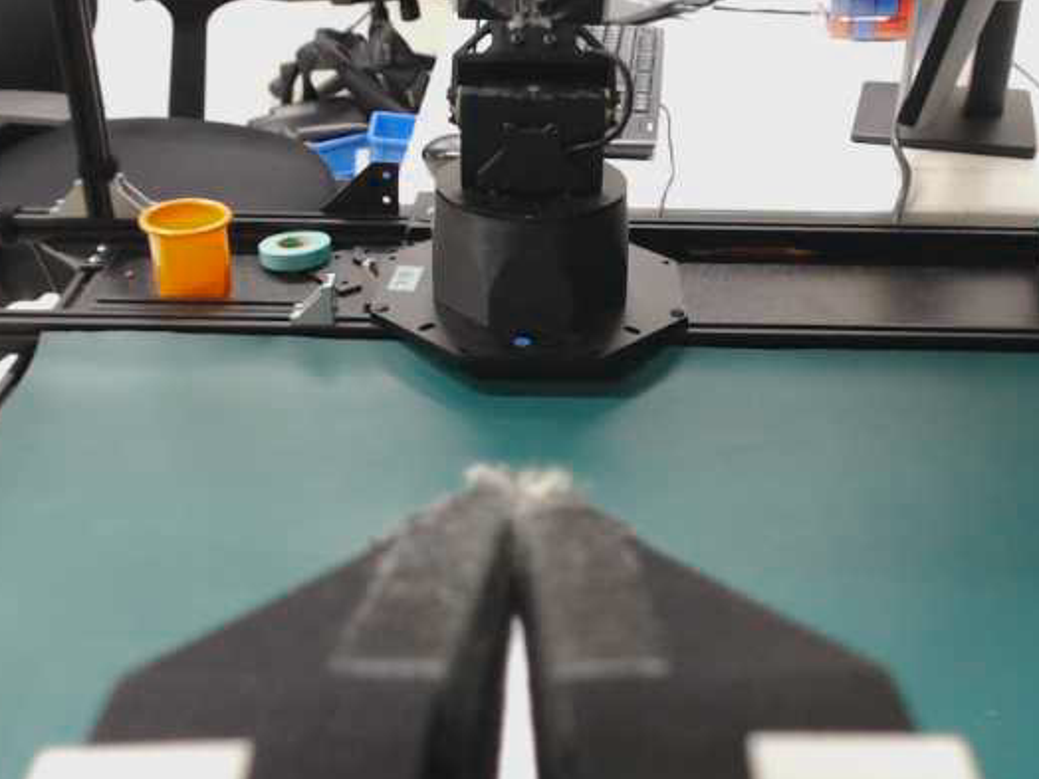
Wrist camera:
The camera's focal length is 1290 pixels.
Width of the orange cup please. -> 54 mm.
